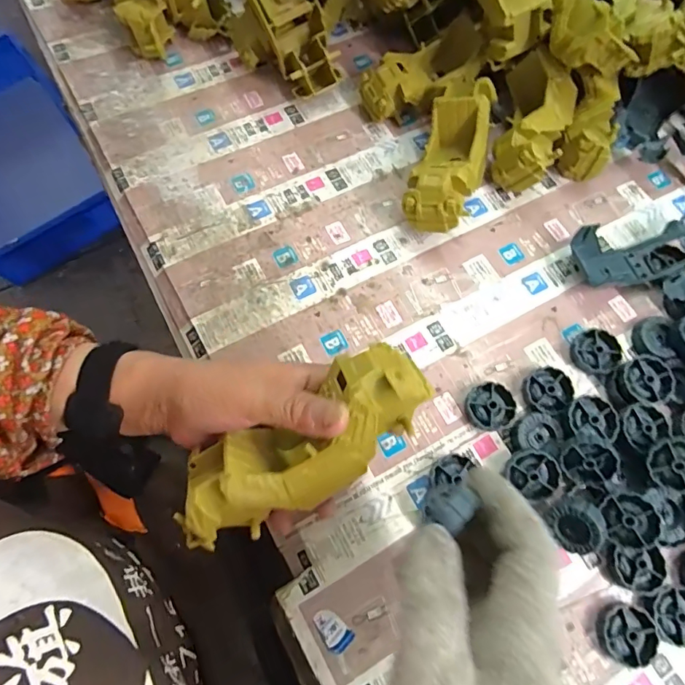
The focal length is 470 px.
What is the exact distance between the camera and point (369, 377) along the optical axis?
0.268 m

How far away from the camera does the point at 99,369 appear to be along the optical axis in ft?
1.022

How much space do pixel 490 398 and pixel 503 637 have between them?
0.643ft

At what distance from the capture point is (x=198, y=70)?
20.46 inches

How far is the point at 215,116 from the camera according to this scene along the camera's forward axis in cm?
49.4

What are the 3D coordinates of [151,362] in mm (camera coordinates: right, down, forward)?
(-122, 13, 302)

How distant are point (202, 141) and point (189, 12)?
163 millimetres

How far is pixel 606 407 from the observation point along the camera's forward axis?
0.366 metres

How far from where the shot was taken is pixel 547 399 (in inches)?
15.02

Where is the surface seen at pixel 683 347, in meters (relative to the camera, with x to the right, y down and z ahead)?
(0.291, 0.004, 0.394)

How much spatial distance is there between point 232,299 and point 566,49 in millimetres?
370

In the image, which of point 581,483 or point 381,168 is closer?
point 581,483

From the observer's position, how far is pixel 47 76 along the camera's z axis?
4.673 ft

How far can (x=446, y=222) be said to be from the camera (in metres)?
0.410

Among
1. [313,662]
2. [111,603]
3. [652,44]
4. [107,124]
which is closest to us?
[111,603]

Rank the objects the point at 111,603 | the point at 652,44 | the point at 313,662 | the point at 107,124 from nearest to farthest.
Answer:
the point at 111,603
the point at 313,662
the point at 652,44
the point at 107,124

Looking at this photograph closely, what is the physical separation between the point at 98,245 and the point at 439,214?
1.116m

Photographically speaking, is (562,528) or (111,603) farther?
(562,528)

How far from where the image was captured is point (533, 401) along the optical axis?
1.249 feet

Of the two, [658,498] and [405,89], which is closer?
[658,498]

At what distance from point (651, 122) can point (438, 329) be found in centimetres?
34.9

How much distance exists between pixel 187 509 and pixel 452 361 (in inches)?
9.35

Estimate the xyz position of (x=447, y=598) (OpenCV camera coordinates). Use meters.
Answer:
(0.047, 0.114, 0.210)
